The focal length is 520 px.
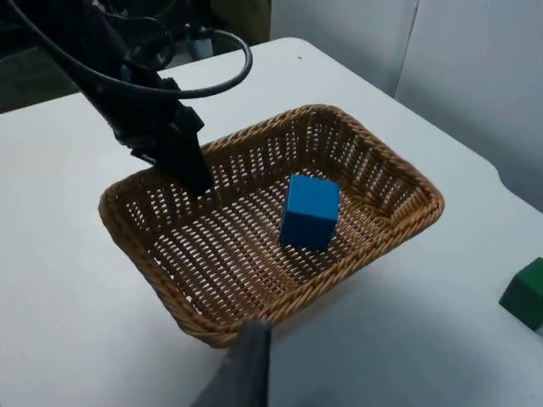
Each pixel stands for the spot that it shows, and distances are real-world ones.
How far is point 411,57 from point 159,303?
0.628 metres

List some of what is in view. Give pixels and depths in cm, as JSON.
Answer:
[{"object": "green cube", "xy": [528, 292], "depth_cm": 55.5}, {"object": "blue cube", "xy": [309, 212], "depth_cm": 46.8}, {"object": "basket", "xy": [212, 326], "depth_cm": 36.5}]

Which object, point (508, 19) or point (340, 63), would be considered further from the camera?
point (340, 63)

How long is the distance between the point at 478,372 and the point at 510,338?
0.064 metres

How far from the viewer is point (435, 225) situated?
0.683 m

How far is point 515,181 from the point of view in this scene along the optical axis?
2.687 feet

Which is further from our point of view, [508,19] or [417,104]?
[417,104]

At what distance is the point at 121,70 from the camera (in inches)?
15.61

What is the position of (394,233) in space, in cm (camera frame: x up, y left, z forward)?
(-1.3, -10.4, 43.2)

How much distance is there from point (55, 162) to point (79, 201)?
91 mm

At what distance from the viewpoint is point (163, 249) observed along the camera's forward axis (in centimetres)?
49.7

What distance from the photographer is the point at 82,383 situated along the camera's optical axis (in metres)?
0.489

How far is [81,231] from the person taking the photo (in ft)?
2.054

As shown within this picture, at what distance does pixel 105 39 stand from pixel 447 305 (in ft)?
1.460

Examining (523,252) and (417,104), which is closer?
(523,252)

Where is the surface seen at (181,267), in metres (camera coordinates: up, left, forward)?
(-0.046, 0.083, 0.483)

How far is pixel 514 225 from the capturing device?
69.4cm

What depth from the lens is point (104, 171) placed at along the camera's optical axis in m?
0.709
